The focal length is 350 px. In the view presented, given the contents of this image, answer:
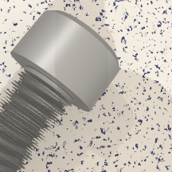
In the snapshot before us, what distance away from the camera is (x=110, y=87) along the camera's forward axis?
0.447ft

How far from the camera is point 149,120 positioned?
13.9cm

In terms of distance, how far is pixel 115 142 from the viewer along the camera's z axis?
135 millimetres

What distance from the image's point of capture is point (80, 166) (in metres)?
0.132

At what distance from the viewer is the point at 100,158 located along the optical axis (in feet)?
0.439
